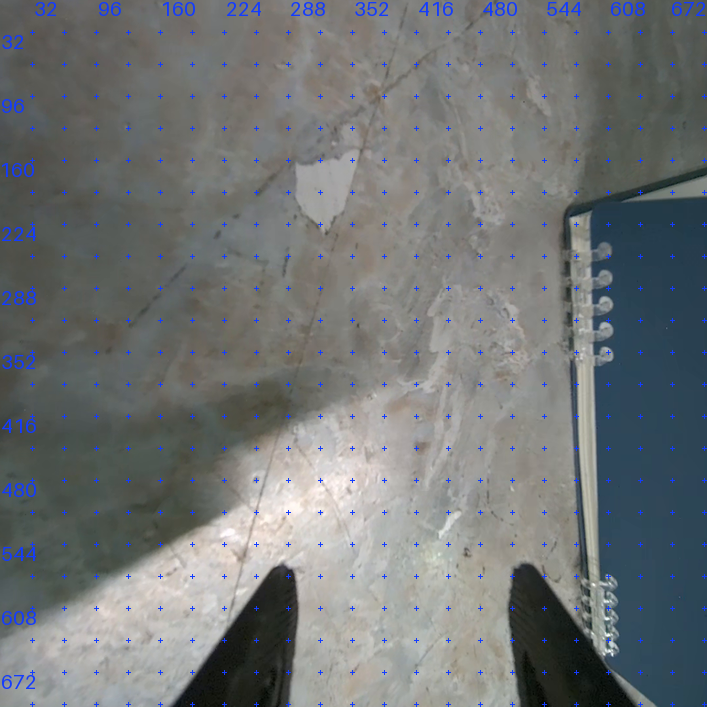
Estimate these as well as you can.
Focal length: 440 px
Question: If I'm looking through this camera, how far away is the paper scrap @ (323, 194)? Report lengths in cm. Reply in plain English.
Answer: That's 11.2 cm.

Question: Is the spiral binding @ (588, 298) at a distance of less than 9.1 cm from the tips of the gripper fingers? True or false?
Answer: false

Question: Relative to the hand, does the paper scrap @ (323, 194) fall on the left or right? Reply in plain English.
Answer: The paper scrap @ (323, 194)? left.

